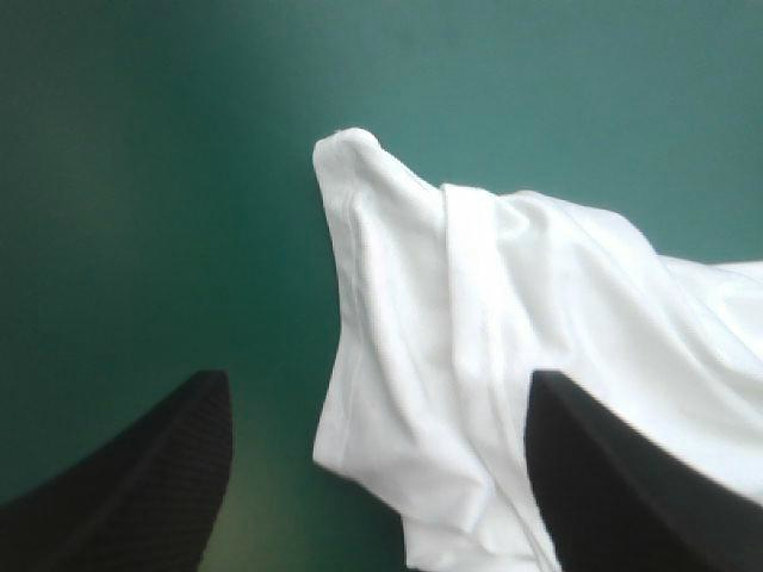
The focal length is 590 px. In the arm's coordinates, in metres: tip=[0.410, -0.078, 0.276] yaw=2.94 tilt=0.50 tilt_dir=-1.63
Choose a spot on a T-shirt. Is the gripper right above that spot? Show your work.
T-shirt: pixel (477, 309)
Spot straight below the gripper: (407, 365)
Offset right in the picture ≈ 0.034 m
Offset up in the picture ≈ 0.026 m
Picture right, in the arm's axes = (cos(yaw), sin(yaw)) = (cos(2.94), sin(2.94)) = (-0.980, 0.200)
Picture up, in the arm's axes = (-sin(yaw), cos(yaw)) = (-0.200, -0.980)
Move = offset right × picture right + offset up × picture up = 0.034 × (-0.980, 0.200) + 0.026 × (-0.200, -0.980) = (-0.039, -0.019) m
Target = tip + move = (0.410, -0.078) + (-0.039, -0.019) = (0.371, -0.097) m
Distance to move = √((-0.039)² + (-0.019)²) = 0.043 m
Lined up (within 0.02 m)? 0.043 ≥ 0.02, so no
